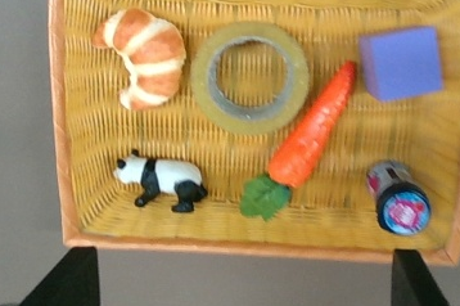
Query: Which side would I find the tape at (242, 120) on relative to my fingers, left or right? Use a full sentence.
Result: To bring the tool in line with the tape at (242, 120), nudge it left.
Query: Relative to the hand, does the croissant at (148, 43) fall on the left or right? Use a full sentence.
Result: The lateral correction needed for the croissant at (148, 43) is to the left.
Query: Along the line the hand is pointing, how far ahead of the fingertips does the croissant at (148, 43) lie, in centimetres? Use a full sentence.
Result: The gripper's remaining advance to be level with the croissant at (148, 43) is 31.1 centimetres.
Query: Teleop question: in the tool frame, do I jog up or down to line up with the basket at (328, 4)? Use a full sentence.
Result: In the tool frame, pointing straight at the basket at (328, 4) requires the gripper to move up.
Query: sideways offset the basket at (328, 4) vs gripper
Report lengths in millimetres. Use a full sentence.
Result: Relative to the jaws, the side-to-side position of the basket at (328, 4) is 62 millimetres right.
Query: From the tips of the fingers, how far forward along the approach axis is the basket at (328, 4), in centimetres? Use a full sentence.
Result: The remaining forward travel before the fingers are even with the basket at (328, 4) is 35.3 centimetres.
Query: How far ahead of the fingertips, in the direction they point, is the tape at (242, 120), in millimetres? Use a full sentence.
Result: Along where the gripper points, the separation between its tips and the tape at (242, 120) is 318 millimetres.
